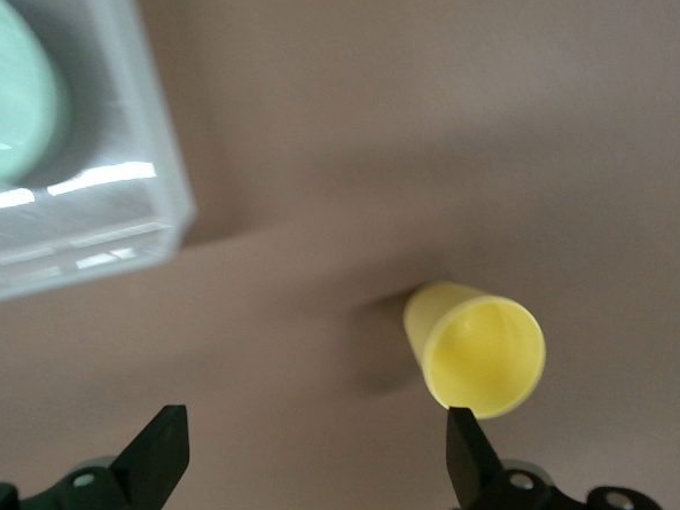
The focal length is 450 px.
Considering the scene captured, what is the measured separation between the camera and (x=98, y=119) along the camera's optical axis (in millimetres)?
287

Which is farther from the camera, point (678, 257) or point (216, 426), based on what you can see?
point (678, 257)

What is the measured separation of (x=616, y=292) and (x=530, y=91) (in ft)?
0.578

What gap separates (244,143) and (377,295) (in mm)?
142

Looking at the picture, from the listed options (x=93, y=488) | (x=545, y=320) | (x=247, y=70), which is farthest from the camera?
(x=545, y=320)

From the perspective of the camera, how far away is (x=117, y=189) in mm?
295

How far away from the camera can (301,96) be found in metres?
0.299

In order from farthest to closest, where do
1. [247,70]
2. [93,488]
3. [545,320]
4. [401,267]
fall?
[545,320]
[401,267]
[247,70]
[93,488]

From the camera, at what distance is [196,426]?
330mm

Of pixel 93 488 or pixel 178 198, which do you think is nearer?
pixel 93 488

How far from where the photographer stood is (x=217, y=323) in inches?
12.53

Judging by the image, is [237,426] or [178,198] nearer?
[178,198]

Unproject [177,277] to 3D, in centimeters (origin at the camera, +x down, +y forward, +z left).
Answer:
(1.6, 31.0, 11.3)

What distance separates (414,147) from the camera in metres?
0.315

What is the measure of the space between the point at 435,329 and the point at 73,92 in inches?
10.51

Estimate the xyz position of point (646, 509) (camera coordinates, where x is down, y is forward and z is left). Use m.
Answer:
(0.054, 0.091, -0.064)

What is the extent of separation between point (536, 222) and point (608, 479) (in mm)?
249

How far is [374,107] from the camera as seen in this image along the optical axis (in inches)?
12.07

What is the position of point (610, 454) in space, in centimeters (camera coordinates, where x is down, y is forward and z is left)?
(17.7, 38.2, -23.9)

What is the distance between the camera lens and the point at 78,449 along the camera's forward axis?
0.322m

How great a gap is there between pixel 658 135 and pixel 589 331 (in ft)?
0.526

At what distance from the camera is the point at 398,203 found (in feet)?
1.050

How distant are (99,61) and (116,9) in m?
0.033
